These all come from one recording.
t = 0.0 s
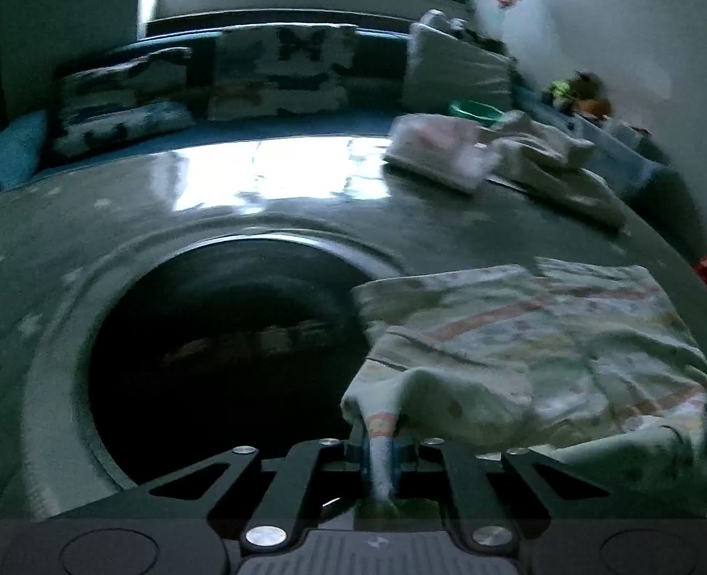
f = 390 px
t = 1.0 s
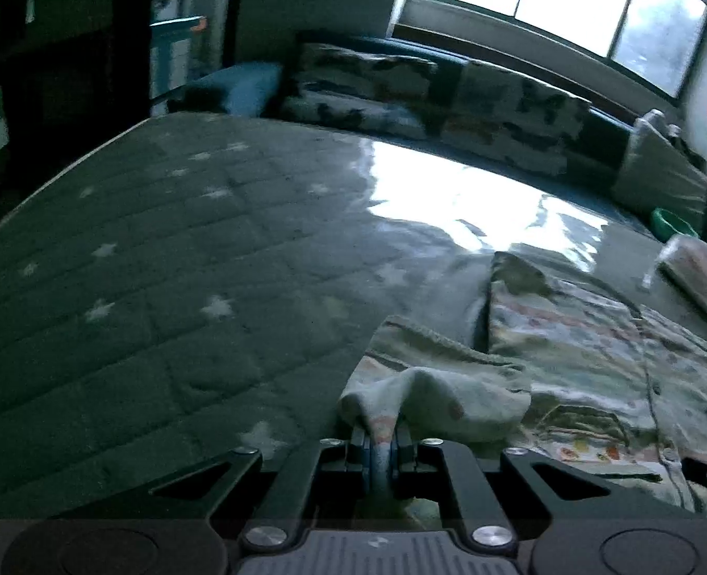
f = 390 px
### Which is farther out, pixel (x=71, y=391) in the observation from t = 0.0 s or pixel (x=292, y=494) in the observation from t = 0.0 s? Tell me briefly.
I'd go with pixel (x=71, y=391) in the observation from t = 0.0 s.

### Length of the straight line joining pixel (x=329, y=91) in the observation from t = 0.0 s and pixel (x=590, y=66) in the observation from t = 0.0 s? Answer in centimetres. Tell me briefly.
They're about 131.5 cm apart.

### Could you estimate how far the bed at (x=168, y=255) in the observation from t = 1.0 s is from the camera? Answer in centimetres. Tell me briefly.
27.5 cm from the camera.

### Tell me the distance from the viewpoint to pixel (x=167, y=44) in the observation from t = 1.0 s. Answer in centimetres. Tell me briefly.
Somewhere near 241.4 cm.

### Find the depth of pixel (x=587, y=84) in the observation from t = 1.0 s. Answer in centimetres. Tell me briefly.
191.0 cm, roughly.

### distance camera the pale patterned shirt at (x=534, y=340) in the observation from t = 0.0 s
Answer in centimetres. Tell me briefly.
It's about 26.0 cm away.

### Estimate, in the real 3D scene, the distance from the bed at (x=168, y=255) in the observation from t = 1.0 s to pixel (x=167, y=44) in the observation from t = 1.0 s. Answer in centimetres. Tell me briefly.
Just about 321.8 cm.

